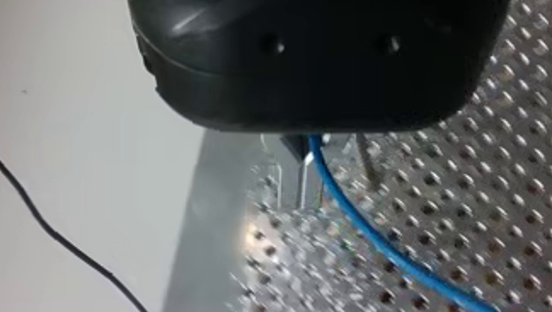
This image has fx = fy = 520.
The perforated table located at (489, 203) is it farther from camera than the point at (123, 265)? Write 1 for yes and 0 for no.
0
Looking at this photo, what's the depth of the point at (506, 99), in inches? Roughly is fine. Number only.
14
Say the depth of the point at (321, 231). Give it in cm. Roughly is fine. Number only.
35
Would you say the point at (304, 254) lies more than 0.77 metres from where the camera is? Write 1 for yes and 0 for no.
0
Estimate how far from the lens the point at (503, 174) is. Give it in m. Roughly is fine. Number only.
0.33
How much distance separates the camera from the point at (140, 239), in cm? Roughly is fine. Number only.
40
